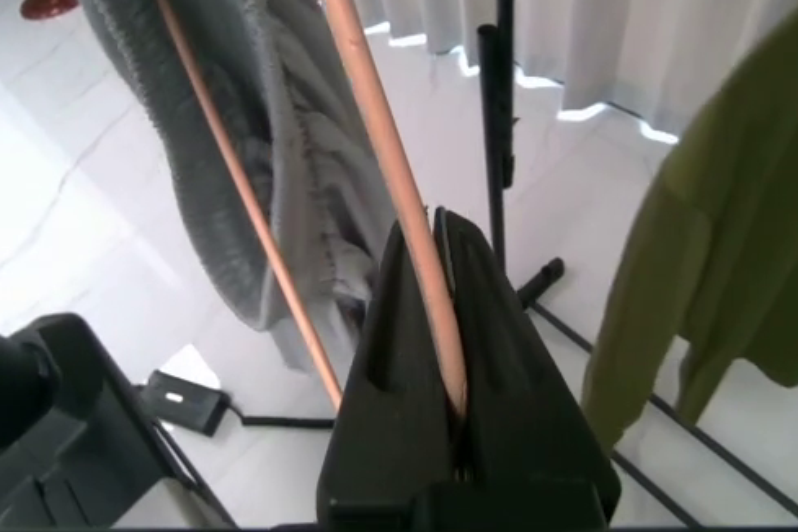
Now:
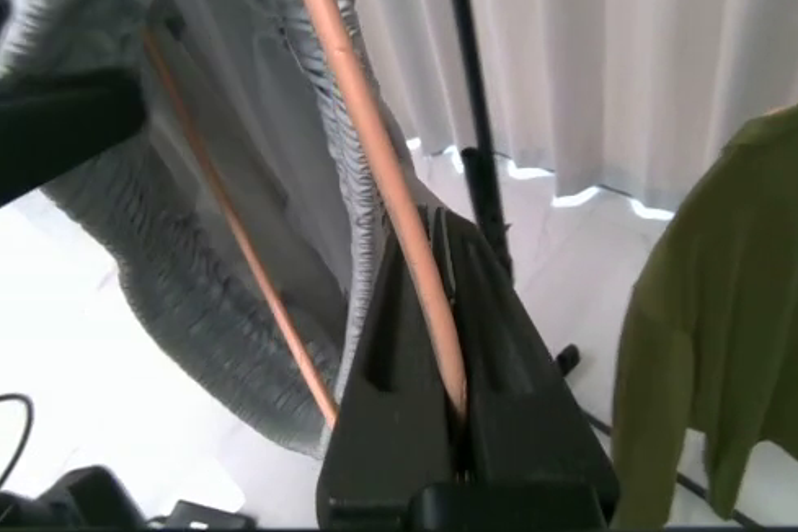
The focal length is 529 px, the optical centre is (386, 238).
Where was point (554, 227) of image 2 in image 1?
[555, 141]
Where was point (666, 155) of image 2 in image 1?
[684, 74]
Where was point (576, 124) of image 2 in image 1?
[595, 31]
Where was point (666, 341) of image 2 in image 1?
[687, 225]
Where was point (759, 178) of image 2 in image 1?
out of view
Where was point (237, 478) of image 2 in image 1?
[213, 358]
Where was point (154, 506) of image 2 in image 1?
[130, 377]
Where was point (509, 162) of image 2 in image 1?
[518, 69]
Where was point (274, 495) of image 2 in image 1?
[249, 374]
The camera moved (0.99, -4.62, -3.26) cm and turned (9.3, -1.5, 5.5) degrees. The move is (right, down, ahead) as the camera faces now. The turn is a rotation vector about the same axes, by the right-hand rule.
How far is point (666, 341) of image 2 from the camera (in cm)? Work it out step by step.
In image 1: (687, 225)
Lens distortion: small
Without the rotation = (687, 225) rotated by (-9.3, 1.5, -5.5) degrees = (709, 281)
Parallax in y = 281 − 341 = -60 px
Pixels from centre = 281 − 238 = 43 px
Depth = (focal length × move down − pixels from centre × move ahead) ÷ parallax = (529 × (-4.62) − 43 × (-3.26)) ÷ (-60) = (-2443.98 − (-140.18)) ÷ (-60) = -2303.8 ÷ (-60) = 38.4 cm
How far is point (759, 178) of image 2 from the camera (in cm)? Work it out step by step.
In image 1: out of view, so can't triangulate
Depth ≈ 30.3 cm
